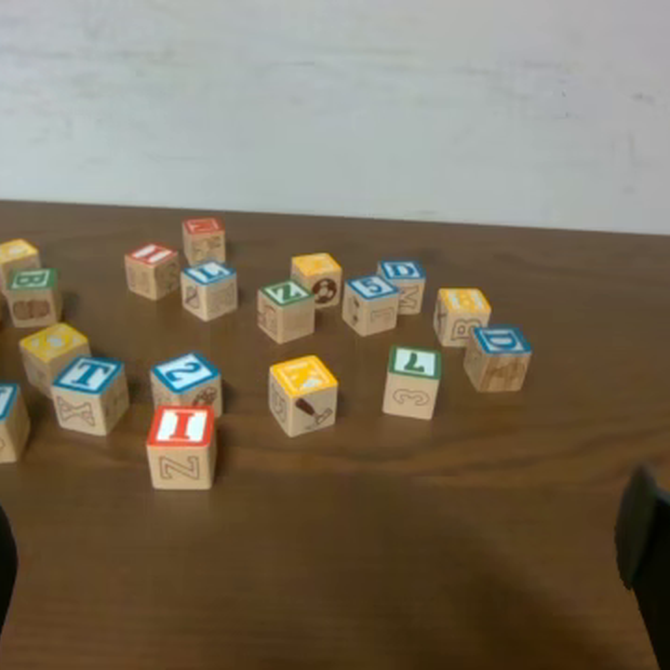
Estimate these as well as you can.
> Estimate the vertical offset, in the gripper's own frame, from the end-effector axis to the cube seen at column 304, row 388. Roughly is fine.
Down 9 cm.
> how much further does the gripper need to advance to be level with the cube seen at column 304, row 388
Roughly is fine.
22 cm.
